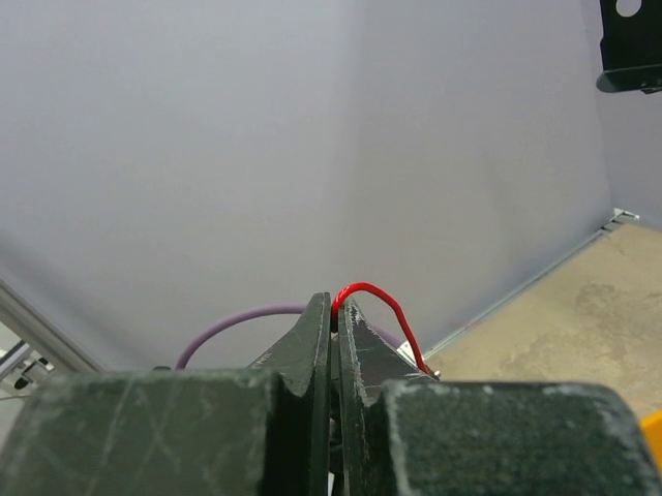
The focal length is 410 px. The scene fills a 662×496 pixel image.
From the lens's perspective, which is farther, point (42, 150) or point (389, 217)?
point (389, 217)

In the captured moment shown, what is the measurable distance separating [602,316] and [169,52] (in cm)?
80.8

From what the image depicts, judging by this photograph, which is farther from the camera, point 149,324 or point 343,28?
point 149,324

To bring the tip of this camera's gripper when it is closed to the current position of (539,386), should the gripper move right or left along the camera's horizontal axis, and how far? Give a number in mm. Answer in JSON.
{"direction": "right", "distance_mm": 18}

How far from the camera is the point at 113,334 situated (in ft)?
2.186

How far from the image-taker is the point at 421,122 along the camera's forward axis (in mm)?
702

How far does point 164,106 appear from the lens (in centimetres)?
57.5

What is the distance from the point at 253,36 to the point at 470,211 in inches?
19.39

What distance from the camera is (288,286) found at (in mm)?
733

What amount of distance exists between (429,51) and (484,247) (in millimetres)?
395

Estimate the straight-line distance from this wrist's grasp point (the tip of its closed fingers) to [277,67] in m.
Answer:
0.547

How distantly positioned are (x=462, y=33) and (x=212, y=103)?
1.390 ft

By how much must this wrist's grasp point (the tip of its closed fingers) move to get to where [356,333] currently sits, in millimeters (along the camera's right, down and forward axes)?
(6, 2, -48)

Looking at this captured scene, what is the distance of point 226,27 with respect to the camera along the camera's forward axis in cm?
56.3

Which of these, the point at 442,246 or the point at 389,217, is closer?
the point at 389,217

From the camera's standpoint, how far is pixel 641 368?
604mm

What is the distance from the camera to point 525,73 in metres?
0.730

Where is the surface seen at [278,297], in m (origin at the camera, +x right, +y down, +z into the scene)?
(-0.109, 0.077, 0.733)

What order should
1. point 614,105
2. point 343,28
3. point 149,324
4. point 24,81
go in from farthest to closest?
point 614,105 > point 149,324 > point 343,28 > point 24,81

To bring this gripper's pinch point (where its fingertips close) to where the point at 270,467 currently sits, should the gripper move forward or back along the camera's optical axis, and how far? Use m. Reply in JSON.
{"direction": "back", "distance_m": 0.113}

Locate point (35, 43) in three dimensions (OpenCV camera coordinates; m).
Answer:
(-0.383, -0.266, 0.508)

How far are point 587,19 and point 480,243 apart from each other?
0.444 metres

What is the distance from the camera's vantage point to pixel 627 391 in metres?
0.587

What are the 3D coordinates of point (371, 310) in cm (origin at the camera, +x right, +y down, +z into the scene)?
(6.4, 11.1, 80.6)

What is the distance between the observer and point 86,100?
0.544m

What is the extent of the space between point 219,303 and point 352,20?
50.3cm

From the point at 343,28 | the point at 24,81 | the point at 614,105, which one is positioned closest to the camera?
the point at 24,81
